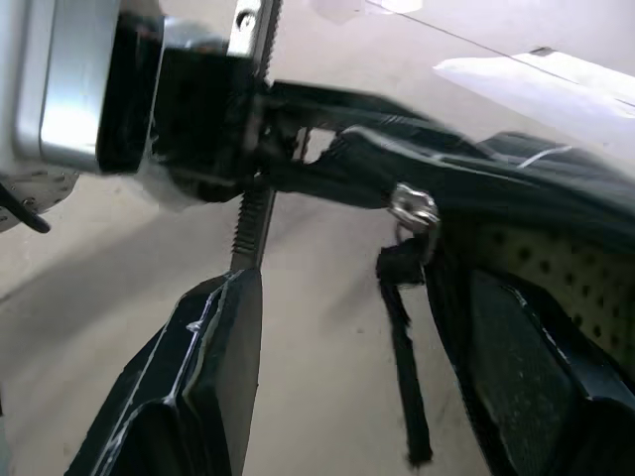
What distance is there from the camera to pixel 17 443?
21.0 cm

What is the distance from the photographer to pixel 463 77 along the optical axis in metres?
0.229

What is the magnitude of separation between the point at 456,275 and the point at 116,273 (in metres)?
0.224

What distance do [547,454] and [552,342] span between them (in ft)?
0.061

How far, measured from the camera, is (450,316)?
0.321 ft

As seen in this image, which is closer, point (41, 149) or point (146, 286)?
point (41, 149)

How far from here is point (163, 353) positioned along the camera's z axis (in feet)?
0.207

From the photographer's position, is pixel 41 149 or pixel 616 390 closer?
pixel 616 390

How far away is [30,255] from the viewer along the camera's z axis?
28.8 cm

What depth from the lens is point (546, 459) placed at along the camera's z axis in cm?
6.4

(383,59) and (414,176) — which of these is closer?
(414,176)

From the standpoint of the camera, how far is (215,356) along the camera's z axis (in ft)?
0.205

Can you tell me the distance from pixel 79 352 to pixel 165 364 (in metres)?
0.209

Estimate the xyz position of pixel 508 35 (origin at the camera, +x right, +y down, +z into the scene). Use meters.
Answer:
(0.119, -0.123, 0.235)

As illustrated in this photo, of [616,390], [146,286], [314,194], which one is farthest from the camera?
[146,286]

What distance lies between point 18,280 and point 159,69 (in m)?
0.268

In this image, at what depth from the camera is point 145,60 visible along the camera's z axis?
8.5 centimetres

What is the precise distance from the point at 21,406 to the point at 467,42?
0.345 m

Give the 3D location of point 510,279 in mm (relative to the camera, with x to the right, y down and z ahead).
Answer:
(42, 9, 82)

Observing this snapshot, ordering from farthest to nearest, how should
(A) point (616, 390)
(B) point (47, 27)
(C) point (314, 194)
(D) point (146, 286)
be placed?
(D) point (146, 286) > (C) point (314, 194) > (B) point (47, 27) > (A) point (616, 390)

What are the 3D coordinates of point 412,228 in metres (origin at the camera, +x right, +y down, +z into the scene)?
(0.024, -0.002, 0.096)

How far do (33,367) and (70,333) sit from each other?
0.029 meters

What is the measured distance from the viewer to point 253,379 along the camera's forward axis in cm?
8.3
